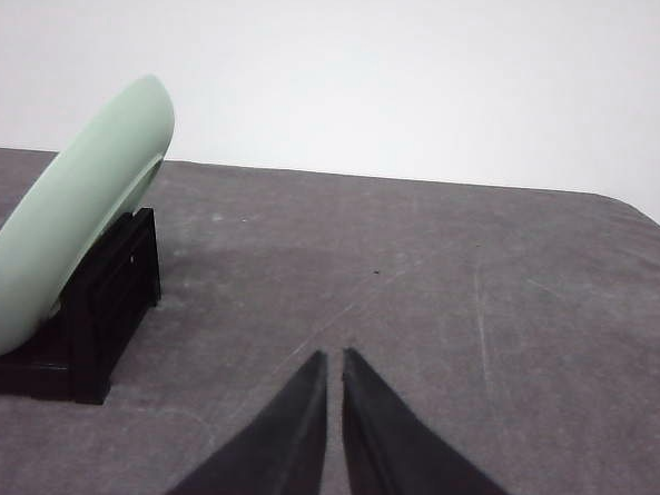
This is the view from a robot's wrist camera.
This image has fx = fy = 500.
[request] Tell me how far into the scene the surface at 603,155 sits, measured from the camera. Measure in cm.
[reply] The range from the camera to the surface at 603,155 is 71.7 cm.
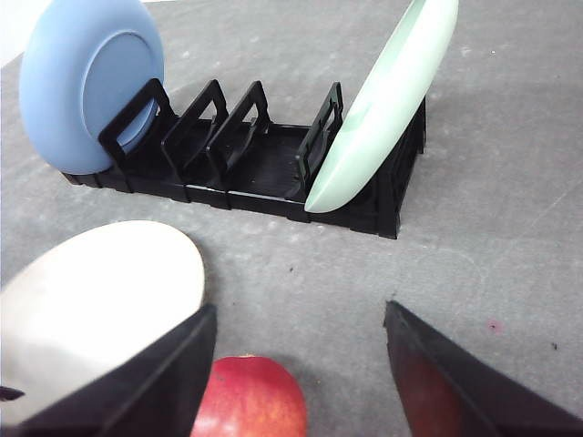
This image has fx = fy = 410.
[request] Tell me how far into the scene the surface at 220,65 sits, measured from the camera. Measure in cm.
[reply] The range from the camera to the surface at 220,65 is 61.8 cm.
